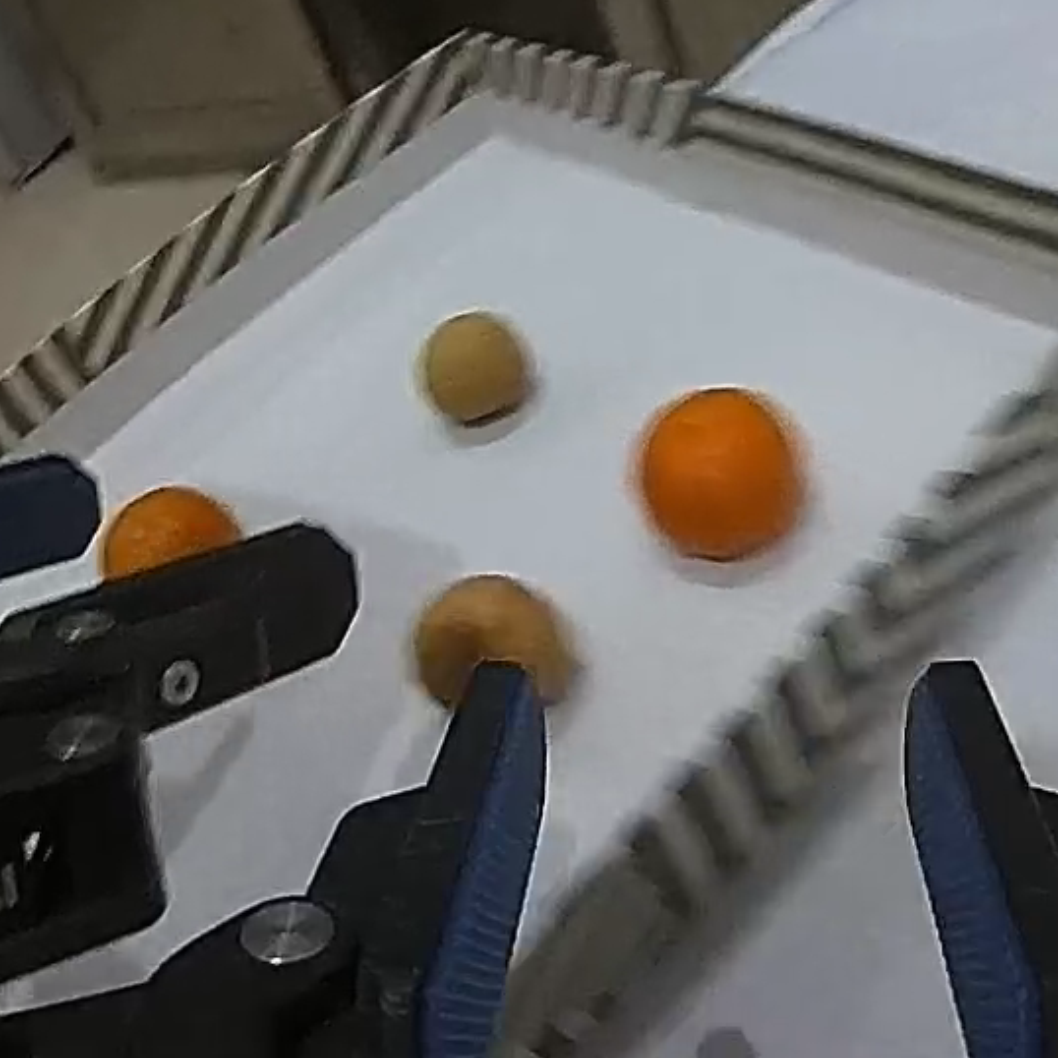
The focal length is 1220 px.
With the camera turned upside down around its lens axis, which side of the orange seen at (720, 474) would the small brown fruit seen at (480, 616) be on, left or right?
Answer:
right
Should I advise someone starting from the small brown fruit seen at (480, 616) to search to the left in the image for the orange seen at (720, 474)?
Answer:
no
